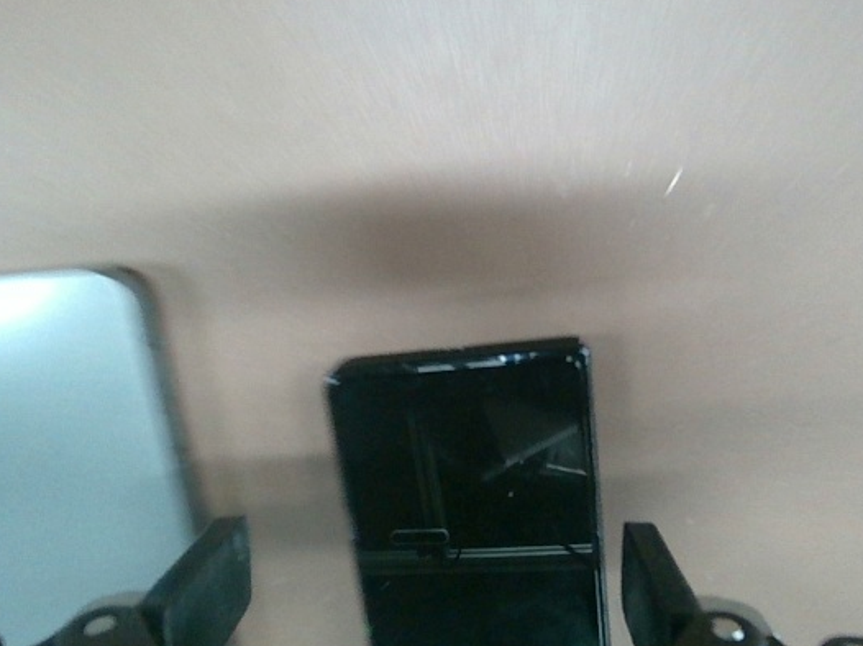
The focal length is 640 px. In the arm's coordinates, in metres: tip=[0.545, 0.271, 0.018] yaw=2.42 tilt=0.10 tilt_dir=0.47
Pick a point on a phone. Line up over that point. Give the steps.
Phone: at (466, 509)
Where the gripper would land: (446, 517)
Error right in the image ~ 0.006 m
Error up in the image ~ 0.002 m
Image right, in the arm's axes = (cos(yaw), sin(yaw)) = (cos(2.42), sin(2.42)) = (-0.751, 0.661)
Image up, in the arm's axes = (-sin(yaw), cos(yaw)) = (-0.661, -0.751)
Move = error right * image right + error up * image up = 0.006 * (-0.751, 0.661) + 0.002 * (-0.661, -0.751) = (-0.006, 0.002) m
New position = tip + move = (0.545, 0.271) + (-0.006, 0.002) = (0.539, 0.273) m
Length of the move = sqrt((-0.006)**2 + 0.002**2) = 0.006 m
Lined up to begin with (within 0.02 m)? 0.006 < 0.02, so yes
